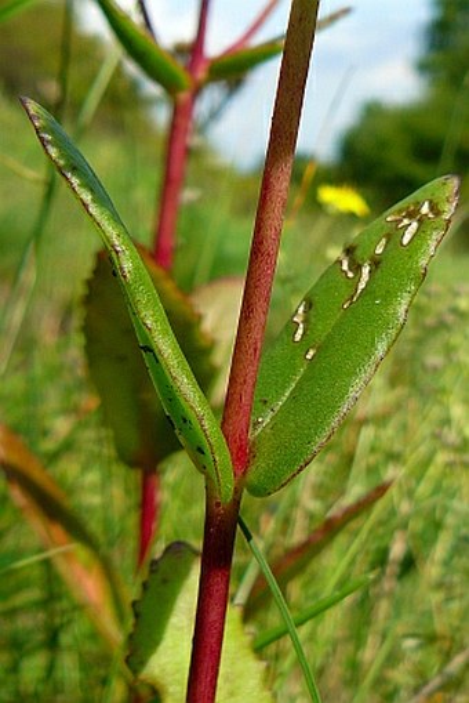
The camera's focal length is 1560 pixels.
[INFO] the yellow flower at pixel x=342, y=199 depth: 80.6cm
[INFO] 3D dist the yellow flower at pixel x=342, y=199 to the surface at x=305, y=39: 46.4cm
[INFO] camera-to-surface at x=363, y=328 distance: 37.0cm
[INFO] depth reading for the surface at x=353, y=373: 36.6cm
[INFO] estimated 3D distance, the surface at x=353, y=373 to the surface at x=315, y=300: 3.6cm
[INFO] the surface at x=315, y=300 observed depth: 39.7cm
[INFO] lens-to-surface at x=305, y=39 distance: 34.4cm
